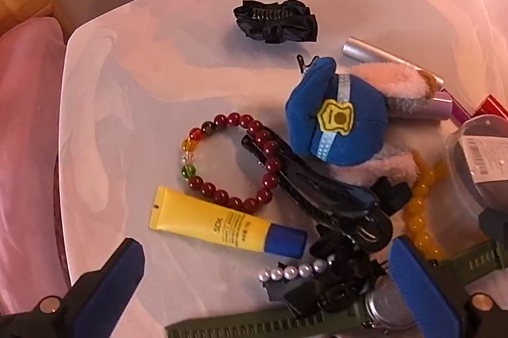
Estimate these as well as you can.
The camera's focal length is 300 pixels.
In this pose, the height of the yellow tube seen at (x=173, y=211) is 1.8 cm.
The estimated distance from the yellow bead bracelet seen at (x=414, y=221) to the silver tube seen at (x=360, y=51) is 13.4 cm.
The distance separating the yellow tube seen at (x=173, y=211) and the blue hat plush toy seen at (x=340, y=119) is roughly 11.5 cm.
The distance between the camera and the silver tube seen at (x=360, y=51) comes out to 21.8 cm.
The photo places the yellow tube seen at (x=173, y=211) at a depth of 18.2 cm.
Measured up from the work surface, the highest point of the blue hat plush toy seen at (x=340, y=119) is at 6.3 cm.
